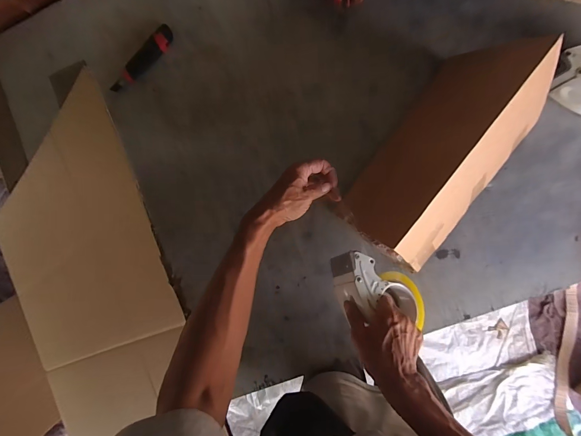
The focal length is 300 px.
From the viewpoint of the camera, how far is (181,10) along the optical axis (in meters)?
0.625

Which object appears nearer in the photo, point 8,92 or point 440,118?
point 440,118

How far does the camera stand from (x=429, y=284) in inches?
23.07

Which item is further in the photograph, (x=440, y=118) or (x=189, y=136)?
(x=189, y=136)

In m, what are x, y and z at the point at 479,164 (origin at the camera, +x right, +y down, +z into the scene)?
(0.288, -0.081, 0.456)

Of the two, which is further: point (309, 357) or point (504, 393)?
point (504, 393)

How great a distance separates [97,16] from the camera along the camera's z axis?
0.649 metres

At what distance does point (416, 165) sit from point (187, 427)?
45.1 cm

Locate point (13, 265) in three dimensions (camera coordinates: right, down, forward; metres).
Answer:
(-0.651, 0.113, 0.704)

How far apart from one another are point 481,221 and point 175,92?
0.670m

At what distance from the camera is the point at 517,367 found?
1.238 m

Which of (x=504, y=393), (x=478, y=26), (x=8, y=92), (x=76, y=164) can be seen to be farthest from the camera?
(x=504, y=393)

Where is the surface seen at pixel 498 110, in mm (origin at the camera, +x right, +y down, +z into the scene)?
(286, -148, 411)

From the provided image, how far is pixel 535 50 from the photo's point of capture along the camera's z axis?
418 millimetres

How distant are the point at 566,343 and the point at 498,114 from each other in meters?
1.351

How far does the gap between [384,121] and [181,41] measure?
1.464ft

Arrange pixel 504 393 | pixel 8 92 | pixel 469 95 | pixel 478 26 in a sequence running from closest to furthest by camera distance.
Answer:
pixel 469 95, pixel 478 26, pixel 8 92, pixel 504 393

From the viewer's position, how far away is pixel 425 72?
580 mm

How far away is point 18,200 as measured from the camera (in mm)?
616

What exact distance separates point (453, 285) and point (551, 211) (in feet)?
0.743

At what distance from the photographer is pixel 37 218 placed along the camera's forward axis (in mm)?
602

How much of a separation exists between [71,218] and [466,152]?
69.5 cm

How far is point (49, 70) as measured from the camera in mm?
646
